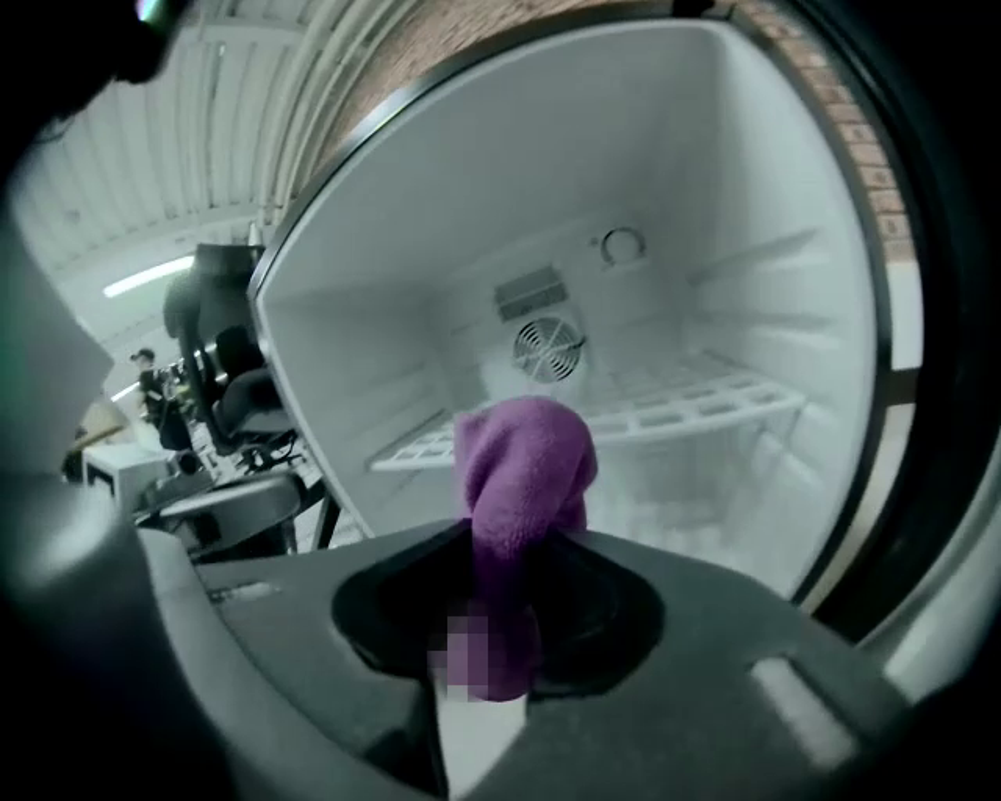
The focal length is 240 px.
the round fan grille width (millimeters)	80
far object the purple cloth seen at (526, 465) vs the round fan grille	round fan grille
